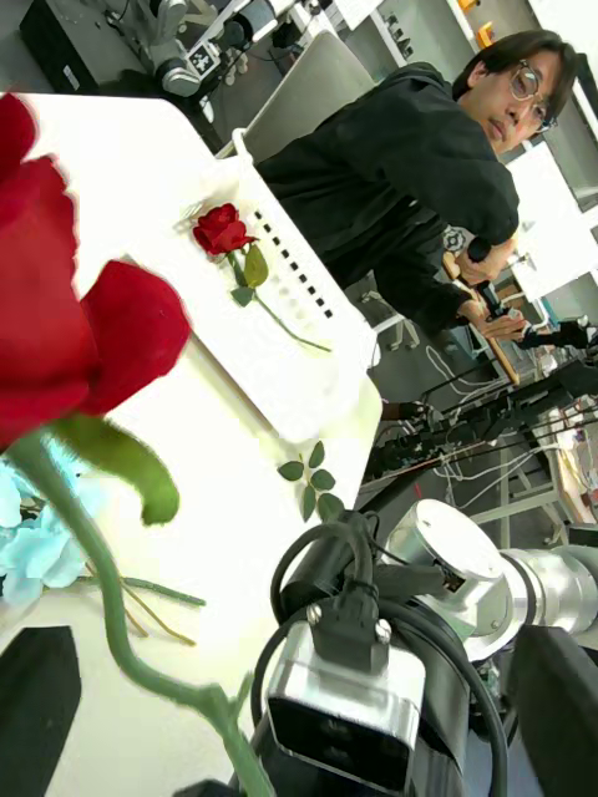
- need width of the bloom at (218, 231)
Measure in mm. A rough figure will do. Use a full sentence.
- Side to side, the width of the bloom at (218, 231) is about 68 mm.
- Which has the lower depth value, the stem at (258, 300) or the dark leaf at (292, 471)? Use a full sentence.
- From the camera's viewpoint, the closer of the stem at (258, 300) and the dark leaf at (292, 471) is the dark leaf.
